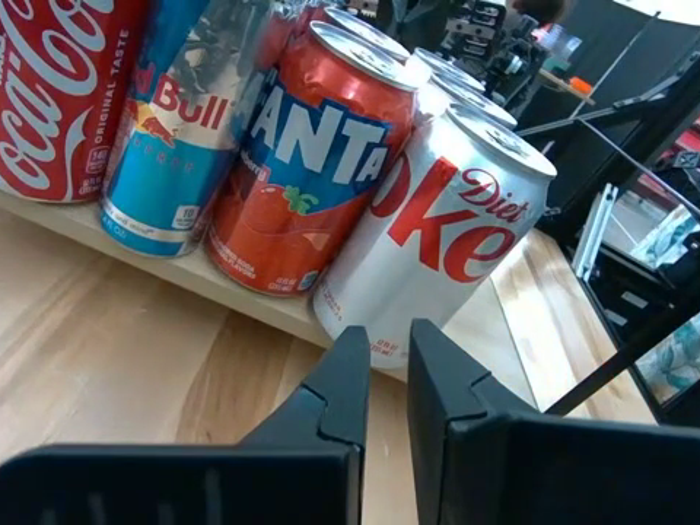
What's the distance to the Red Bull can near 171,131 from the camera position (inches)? That's 7.6 inches.
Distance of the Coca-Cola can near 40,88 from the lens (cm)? It's 18.5 centimetres away.
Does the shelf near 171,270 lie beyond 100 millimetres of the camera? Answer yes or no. Yes.
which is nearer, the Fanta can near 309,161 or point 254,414 Closer: the Fanta can near 309,161
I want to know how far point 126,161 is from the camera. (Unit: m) Point 126,161 sits about 0.206 metres away.
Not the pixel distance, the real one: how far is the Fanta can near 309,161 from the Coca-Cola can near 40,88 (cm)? About 11.4 centimetres, straight-line.
